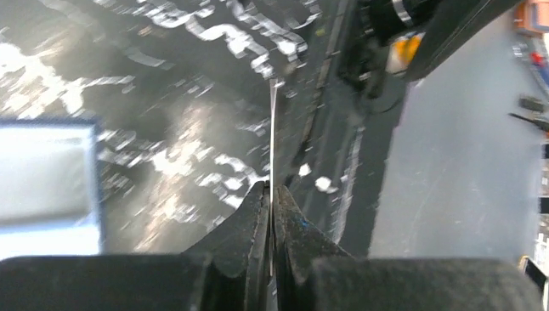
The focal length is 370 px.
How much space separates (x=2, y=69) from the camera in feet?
0.880

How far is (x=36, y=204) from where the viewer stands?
0.261 meters

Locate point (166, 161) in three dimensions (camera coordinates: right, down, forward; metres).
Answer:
(-0.095, 0.005, 0.324)

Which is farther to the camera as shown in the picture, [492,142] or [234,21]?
[492,142]

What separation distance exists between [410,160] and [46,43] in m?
0.426

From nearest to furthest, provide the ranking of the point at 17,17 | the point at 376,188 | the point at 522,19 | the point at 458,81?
the point at 17,17 < the point at 376,188 < the point at 458,81 < the point at 522,19

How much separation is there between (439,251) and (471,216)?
0.092 meters

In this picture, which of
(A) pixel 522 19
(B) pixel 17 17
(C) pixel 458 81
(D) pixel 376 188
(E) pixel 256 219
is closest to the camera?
(E) pixel 256 219

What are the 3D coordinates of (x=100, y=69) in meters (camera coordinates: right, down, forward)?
(-0.144, -0.072, 0.303)

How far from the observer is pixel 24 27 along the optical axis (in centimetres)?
27.7

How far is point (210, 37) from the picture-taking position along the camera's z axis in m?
0.358

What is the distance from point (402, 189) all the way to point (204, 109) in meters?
0.280

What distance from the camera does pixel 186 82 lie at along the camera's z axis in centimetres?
34.1

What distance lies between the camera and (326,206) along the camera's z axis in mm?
413

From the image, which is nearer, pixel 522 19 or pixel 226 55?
pixel 226 55

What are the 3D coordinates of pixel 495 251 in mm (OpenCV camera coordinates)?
(348, 150, 574)

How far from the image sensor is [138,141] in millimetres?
313

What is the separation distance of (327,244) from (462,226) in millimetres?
529

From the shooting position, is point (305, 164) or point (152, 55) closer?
point (152, 55)

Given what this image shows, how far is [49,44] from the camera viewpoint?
0.285m

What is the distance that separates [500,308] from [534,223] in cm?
76.3

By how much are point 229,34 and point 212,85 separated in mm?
59

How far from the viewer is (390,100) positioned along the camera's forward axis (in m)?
0.482
